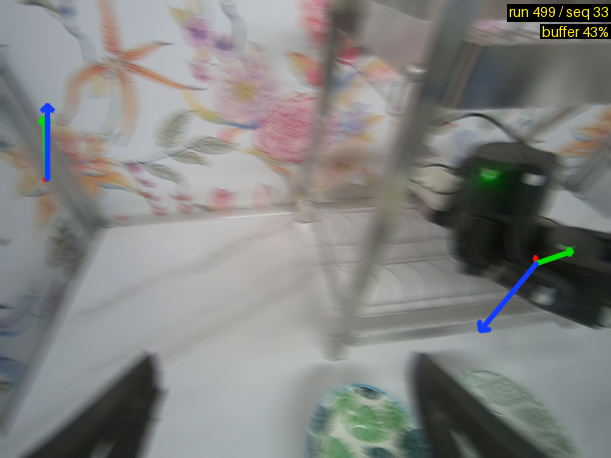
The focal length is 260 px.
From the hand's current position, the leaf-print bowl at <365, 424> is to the right.
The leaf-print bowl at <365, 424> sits 30.6 cm from the camera.
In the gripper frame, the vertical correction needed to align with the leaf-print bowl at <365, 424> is 25.1 cm down.
